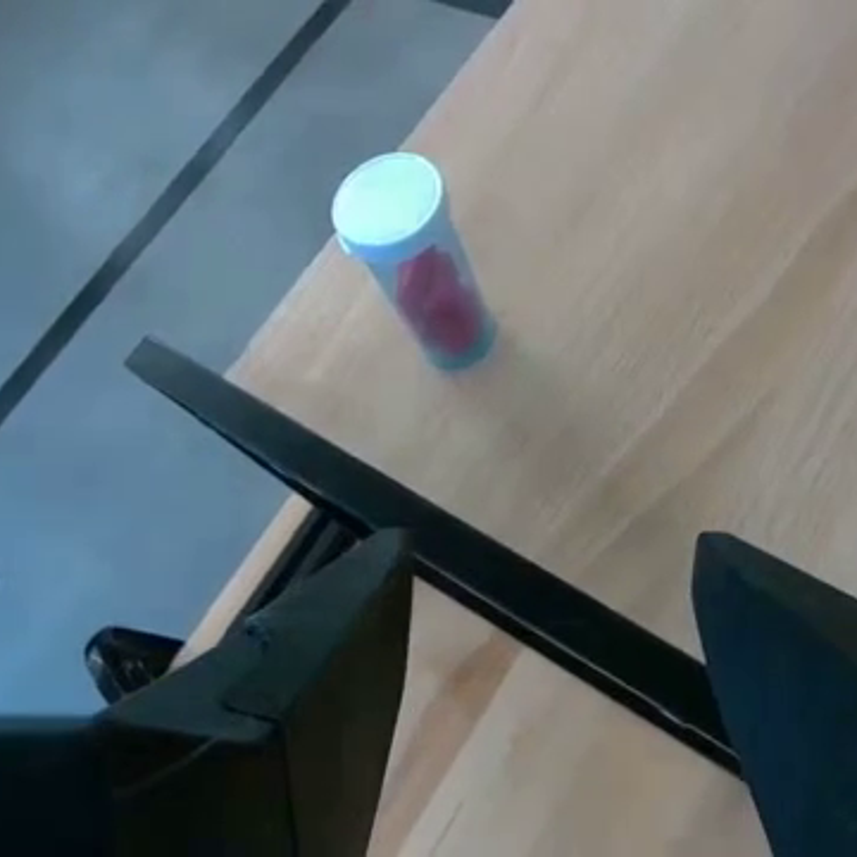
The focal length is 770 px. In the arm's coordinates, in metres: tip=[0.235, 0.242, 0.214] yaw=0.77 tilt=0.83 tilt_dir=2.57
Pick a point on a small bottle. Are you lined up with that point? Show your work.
Small bottle: at (393, 227)
Spot straight below the gripper: (610, 635)
Error right in the picture ≈ -0.038 m
Error up in the picture ≈ 0.083 m
Picture right, in the arm's axes = (cos(yaw), sin(yaw)) = (cos(0.77), sin(0.77)) = (0.718, 0.696)
Picture up, in the arm's axes = (-sin(yaw), cos(yaw)) = (-0.696, 0.718)
Move = error right × picture right + error up × picture up = -0.038 × (0.718, 0.696) + 0.083 × (-0.696, 0.718) = (-0.085, 0.033) m
Goal = tip + move = (0.235, 0.242) + (-0.085, 0.033) = (0.150, 0.275) m
Distance to move = √((-0.085)² + 0.033²) = 0.091 m
Lined up (within 0.02 m)? 0.091 ≥ 0.02, so no
